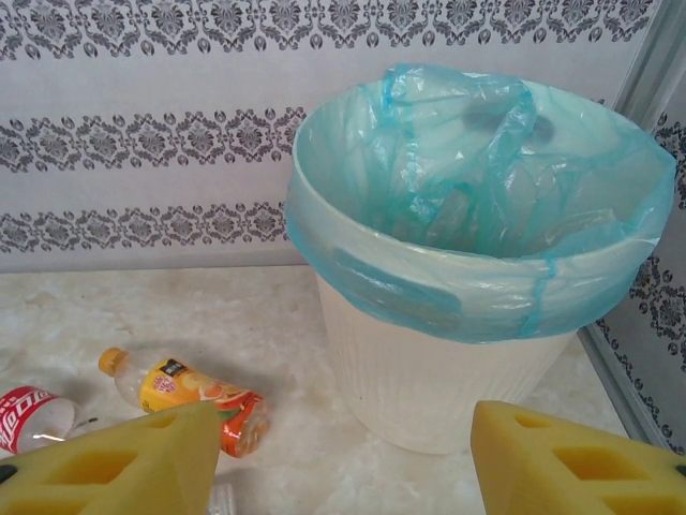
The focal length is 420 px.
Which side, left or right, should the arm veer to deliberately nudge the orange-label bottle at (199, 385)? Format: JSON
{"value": "left"}
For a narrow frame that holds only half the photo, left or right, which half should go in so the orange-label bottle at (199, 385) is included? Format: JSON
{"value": "left"}
